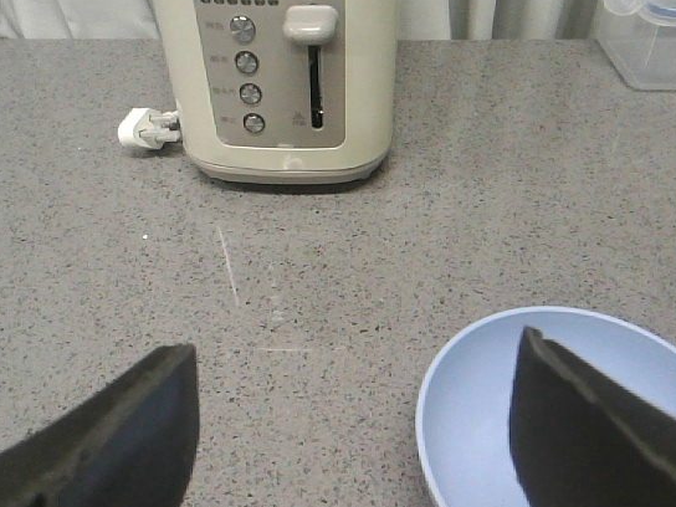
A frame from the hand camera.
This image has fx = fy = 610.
Q1. Would you say point (562, 392) sits under 50 mm away from the camera?
A: Yes B: No
A1. B: No

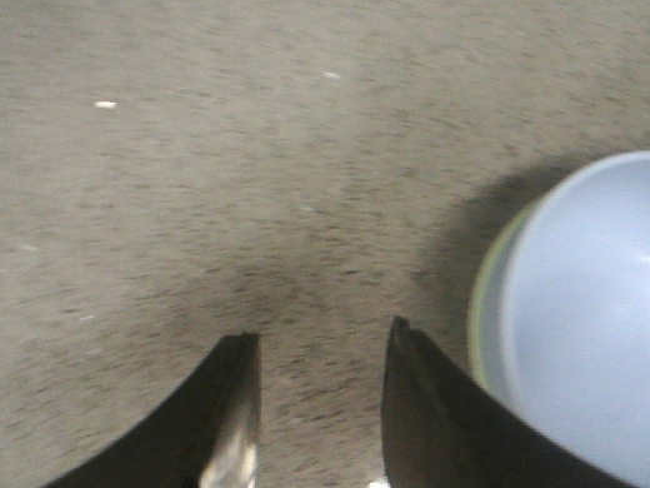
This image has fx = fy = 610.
Q2. Would you say point (551, 170) sits under 200 mm away from the camera?
A: Yes B: No
A2. B: No

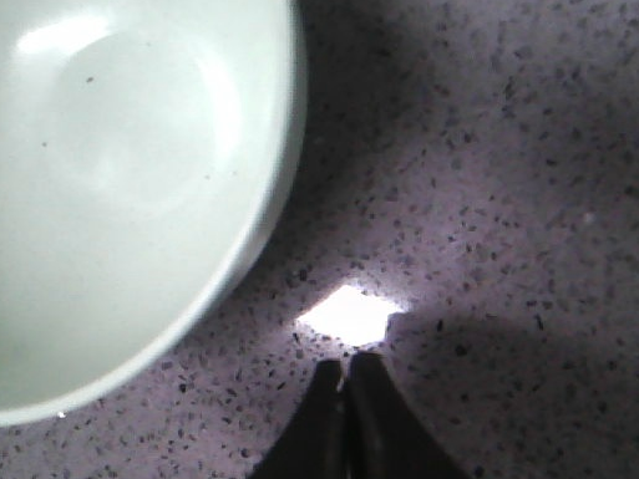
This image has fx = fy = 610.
Q3. Would you say point (442, 85) sits under 300 mm away from the camera?
A: Yes B: No
A3. A: Yes

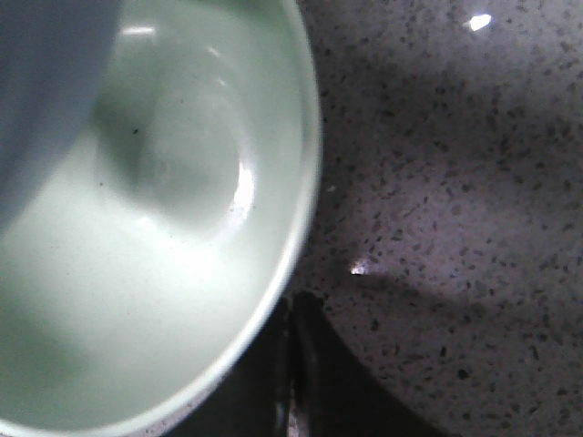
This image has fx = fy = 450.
Q4. Would you say point (426, 224) sits under 68 mm away from the camera?
A: No B: Yes
A4. A: No

